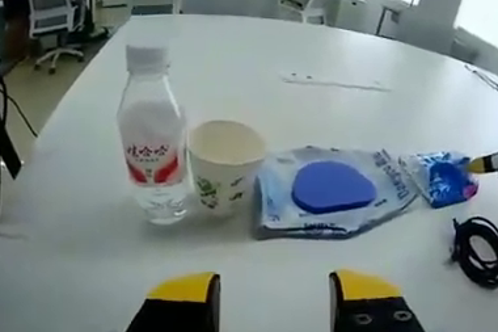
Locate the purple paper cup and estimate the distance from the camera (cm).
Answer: No purple paper cup in view, so I can't say.
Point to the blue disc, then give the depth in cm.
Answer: [330, 192], 32 cm
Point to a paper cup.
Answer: [226, 164]
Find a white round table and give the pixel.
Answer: [281, 261]
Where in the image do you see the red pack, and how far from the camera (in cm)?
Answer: I don't see a red pack.
